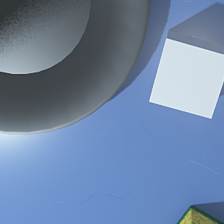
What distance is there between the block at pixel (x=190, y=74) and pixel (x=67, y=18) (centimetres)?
Straight line: 10.3cm.
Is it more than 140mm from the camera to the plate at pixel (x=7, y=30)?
yes
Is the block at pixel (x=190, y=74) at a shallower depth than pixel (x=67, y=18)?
yes
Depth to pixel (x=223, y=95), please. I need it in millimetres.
That's 317mm.
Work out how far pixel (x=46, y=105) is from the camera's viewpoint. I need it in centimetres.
32.8cm or so.
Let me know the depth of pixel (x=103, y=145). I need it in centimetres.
It's 34.6cm away.
